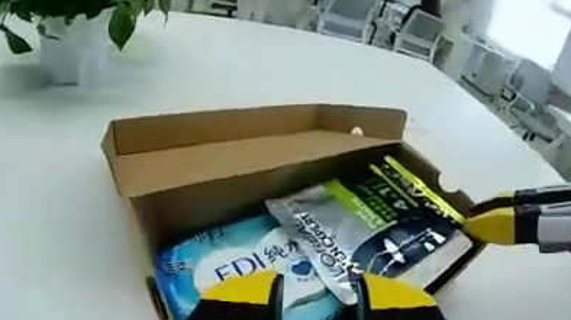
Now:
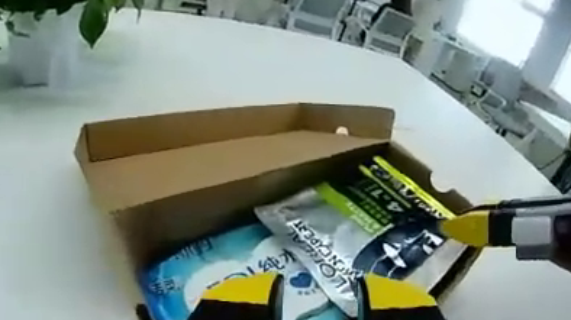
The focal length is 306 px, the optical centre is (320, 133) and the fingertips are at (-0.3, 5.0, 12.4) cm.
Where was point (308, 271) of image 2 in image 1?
[309, 260]
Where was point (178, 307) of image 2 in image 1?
[188, 287]
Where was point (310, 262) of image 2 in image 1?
[312, 252]
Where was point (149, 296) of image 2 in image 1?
[162, 275]
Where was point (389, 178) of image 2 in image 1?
[398, 178]
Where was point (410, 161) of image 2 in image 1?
[420, 161]
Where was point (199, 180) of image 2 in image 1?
[216, 172]
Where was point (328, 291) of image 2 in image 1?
[325, 279]
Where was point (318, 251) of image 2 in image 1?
[321, 242]
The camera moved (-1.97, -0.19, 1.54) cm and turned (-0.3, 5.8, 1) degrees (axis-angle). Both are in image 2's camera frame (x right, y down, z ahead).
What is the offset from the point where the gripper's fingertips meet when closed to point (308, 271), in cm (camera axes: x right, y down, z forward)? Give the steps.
In image 1: (309, 260)
Lens distortion: small
Without the rotation = (309, 260) rotated by (0.3, -5.8, -1) degrees = (280, 260)
Parallax in x = 280 - 308 = -28 px
Pixels from centre = 280 - 320 = -40 px
Depth = (focal length * move right - pixels from centre * move ahead) / parallax = (306 * (-1.97) - (-40) * 1.54) / (-28) = (-602.82 - (-61.6)) / (-28) = -541.22 / (-28) = 19.3 cm
Right of the camera ~ -0.8 cm
Down from the camera ~ 9.4 cm
From the fingertips = (right, down, depth) - fingertips = (-0.8, 9.4, 19.3) - (-0.3, 5.0, 12.4) = (-0.5, 4.4, 6.9) cm
Would closing now pinch that exact spot? no
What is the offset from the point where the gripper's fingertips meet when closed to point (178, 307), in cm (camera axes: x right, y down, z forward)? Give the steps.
In image 1: (188, 287)
Lens distortion: too large to triangulate
Depth ~ 15.5 cm
Right of the camera ~ -8.9 cm
Down from the camera ~ 11.0 cm
From the fingertips = (right, down, depth) - fingertips = (-8.9, 11.0, 15.5) - (-0.3, 5.0, 12.4) = (-8.6, 6.0, 3.1) cm
Would closing now pinch that exact spot? no
